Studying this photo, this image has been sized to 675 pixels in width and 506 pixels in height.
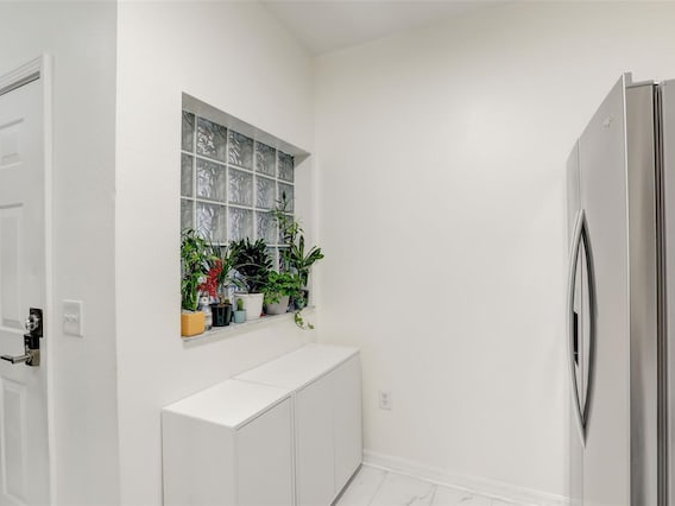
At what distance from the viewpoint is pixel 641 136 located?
2.60 ft

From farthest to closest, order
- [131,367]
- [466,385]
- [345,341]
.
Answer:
[345,341]
[466,385]
[131,367]

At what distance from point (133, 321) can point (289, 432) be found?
0.78 m

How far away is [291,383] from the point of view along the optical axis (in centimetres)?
164

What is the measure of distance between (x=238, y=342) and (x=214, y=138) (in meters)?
1.09

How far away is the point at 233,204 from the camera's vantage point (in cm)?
201

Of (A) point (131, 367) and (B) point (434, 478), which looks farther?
(B) point (434, 478)

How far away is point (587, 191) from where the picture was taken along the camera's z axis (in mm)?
1177

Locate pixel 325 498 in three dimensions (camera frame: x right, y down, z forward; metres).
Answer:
(-0.06, 1.23, 1.73)

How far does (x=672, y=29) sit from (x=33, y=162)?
286cm

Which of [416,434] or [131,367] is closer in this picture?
[131,367]

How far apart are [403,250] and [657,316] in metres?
1.42

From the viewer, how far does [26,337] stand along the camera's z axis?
1.46 meters

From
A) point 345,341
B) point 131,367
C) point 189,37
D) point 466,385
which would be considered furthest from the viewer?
point 345,341

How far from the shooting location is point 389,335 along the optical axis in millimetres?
2192

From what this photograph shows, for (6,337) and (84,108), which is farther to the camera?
(6,337)

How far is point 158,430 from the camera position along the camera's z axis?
1.37 m

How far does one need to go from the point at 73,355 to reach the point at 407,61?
2.28 meters

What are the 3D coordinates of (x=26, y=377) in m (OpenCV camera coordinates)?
(-1.30, 0.52, 1.52)

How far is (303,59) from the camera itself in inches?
92.1

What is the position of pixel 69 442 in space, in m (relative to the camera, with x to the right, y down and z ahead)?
(-1.03, 0.73, 1.39)

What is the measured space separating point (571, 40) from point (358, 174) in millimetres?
1332

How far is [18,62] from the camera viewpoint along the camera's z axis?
151cm
